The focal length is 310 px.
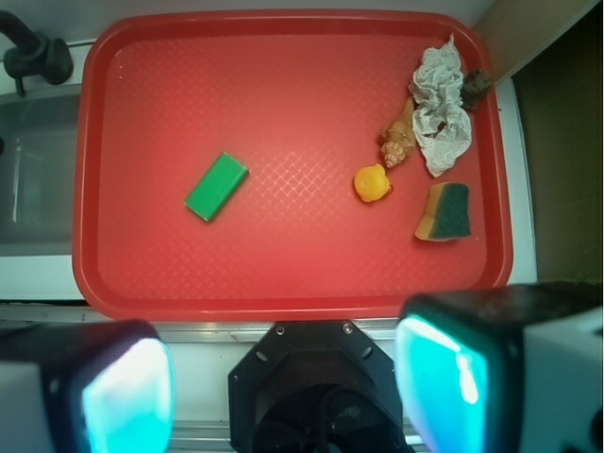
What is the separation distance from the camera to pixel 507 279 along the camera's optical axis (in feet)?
0.931

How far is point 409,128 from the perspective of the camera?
0.937 feet

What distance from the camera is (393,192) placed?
301mm

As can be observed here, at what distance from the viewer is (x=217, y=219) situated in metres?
0.295

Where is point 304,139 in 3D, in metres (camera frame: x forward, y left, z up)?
(0.303, -0.017, 0.089)

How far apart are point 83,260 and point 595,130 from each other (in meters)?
0.460

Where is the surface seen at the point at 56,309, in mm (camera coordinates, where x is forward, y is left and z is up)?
(288, 224, -76)

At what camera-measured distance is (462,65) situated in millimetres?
313

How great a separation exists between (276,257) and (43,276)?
0.750 feet

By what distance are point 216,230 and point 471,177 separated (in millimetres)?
257

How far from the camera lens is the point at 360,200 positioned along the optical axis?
30.0 centimetres

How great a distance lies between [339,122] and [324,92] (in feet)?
0.111

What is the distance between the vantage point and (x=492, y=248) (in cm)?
29.4

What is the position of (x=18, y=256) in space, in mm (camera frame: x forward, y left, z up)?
(290, 268, -25)

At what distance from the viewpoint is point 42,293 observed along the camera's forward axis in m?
0.288

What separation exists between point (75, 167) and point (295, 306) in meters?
0.256

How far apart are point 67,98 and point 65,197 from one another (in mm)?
104

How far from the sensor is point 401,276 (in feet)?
0.972
